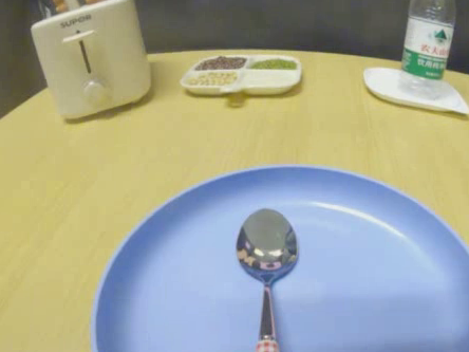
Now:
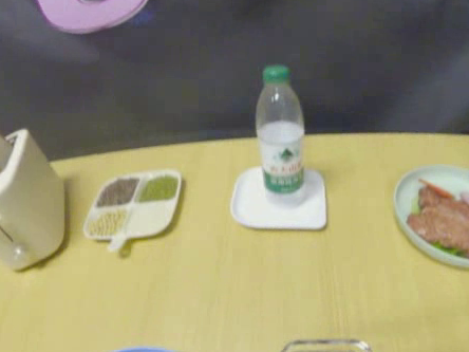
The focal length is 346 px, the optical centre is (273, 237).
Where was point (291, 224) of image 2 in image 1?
[433, 105]
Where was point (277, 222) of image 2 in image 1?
[419, 101]
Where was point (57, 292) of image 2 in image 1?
[130, 135]
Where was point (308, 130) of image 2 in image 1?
hidden
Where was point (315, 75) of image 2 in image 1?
hidden
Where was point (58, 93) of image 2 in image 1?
out of view
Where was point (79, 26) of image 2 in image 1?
out of view
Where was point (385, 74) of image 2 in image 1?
out of view
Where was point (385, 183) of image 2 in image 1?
out of view
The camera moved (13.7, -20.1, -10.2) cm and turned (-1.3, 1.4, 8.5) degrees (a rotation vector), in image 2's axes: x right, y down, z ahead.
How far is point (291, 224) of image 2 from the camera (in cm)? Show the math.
Match in image 1: (433, 105)
Lens distortion: too large to triangulate
Estimated depth: about 48.0 cm
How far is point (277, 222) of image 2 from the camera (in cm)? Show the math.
Match in image 1: (419, 101)
Lens distortion: too large to triangulate
Estimated depth: about 48.4 cm
